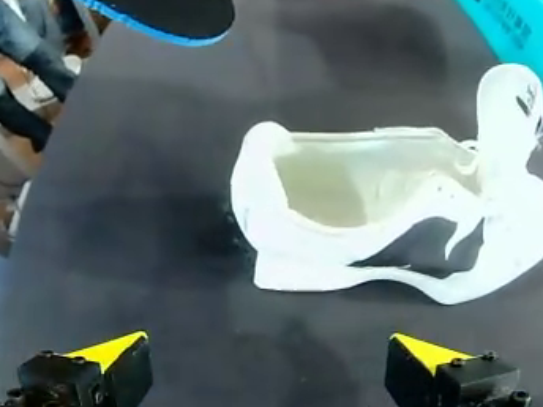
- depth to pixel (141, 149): 33 cm
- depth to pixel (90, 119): 36 cm
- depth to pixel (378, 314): 24 cm
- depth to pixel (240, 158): 18 cm
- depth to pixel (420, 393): 8 cm
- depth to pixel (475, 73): 38 cm
